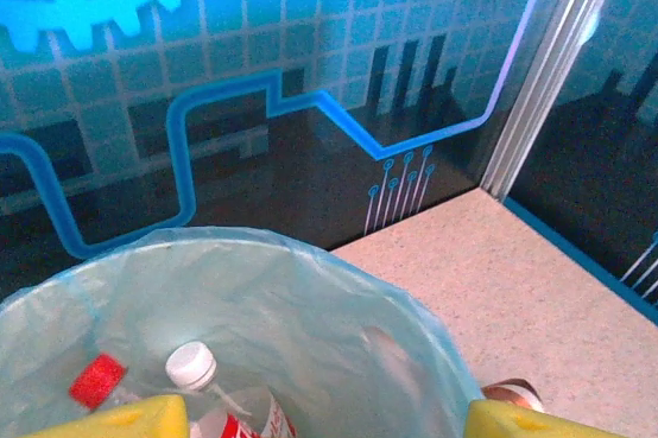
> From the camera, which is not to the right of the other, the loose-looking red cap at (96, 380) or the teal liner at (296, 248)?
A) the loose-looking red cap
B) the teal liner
A
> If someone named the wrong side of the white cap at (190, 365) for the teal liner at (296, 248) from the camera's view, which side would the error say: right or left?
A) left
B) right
A
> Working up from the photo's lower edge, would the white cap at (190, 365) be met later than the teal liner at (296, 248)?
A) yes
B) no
B
